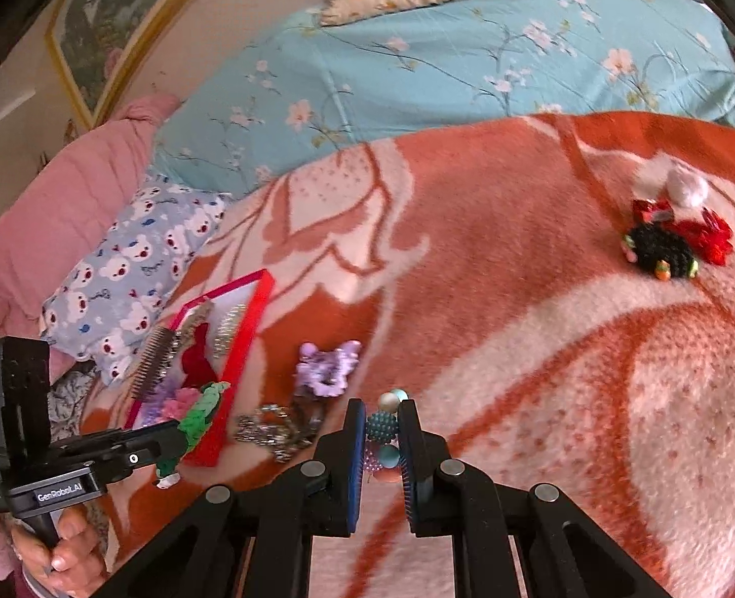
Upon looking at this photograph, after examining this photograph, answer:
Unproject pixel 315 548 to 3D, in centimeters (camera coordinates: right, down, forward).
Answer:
(-3.4, 15.1, 14.5)

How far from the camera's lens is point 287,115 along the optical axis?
523 mm

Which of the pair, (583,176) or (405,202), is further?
(405,202)

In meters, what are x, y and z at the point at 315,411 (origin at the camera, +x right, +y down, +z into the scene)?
(-0.046, 0.097, 0.256)

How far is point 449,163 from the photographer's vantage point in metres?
0.425

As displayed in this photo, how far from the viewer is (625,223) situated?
0.699 feet

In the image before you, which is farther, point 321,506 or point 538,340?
point 538,340

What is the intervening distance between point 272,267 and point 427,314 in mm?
301

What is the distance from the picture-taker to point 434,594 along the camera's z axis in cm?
9.9

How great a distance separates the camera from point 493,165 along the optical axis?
37.9cm

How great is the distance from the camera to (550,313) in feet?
0.660

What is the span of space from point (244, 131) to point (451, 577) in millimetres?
750

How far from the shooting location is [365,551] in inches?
5.26

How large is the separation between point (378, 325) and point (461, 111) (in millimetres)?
382

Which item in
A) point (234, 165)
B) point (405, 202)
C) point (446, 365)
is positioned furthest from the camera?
point (234, 165)

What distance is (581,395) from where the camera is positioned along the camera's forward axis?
0.492ft

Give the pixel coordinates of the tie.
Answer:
(200, 412)

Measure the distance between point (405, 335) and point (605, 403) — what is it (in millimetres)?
173

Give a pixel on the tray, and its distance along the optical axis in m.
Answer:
(240,351), 0.344 m
